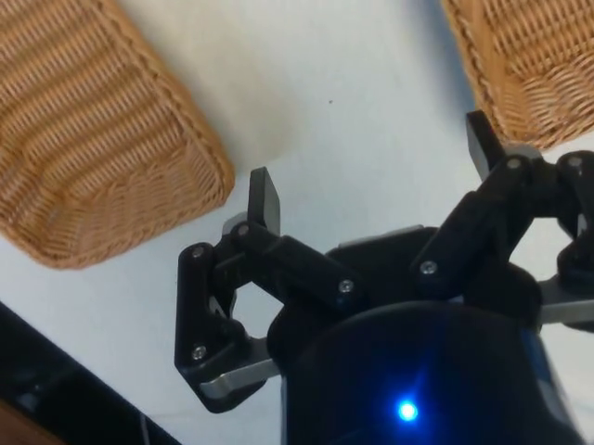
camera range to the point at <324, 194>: 508 millimeters.
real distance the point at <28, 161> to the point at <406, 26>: 323 millimeters.
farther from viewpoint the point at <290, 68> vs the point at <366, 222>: The point at <366, 222>.
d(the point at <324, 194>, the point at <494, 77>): 179 millimeters.
